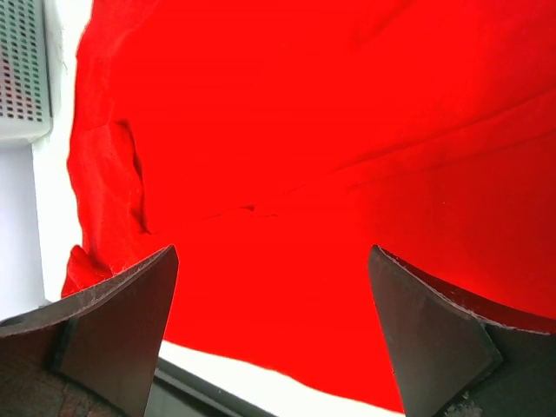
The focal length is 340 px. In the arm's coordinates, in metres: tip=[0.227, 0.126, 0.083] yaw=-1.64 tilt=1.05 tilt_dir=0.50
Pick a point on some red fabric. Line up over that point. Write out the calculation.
Red fabric: at (271, 138)
Spot straight below the gripper: (352, 240)
Offset right in the picture: about -0.062 m
Offset up in the picture: about 0.066 m
Picture right, in the arm's axes = (cos(yaw), sin(yaw)) = (cos(-1.64), sin(-1.64)) = (-0.069, -0.998)
Picture up, in the arm's axes = (-sin(yaw), cos(yaw)) = (0.998, -0.069)
Move = offset right * picture right + offset up * picture up = -0.062 * (-0.069, -0.998) + 0.066 * (0.998, -0.069) = (0.070, 0.057) m
Target = tip + move = (0.227, 0.126) + (0.070, 0.057) = (0.297, 0.183) m
Length of the move = sqrt(0.070^2 + 0.057^2) = 0.090 m
Lined up before moving (within 0.02 m)? 0.090 >= 0.02, so no
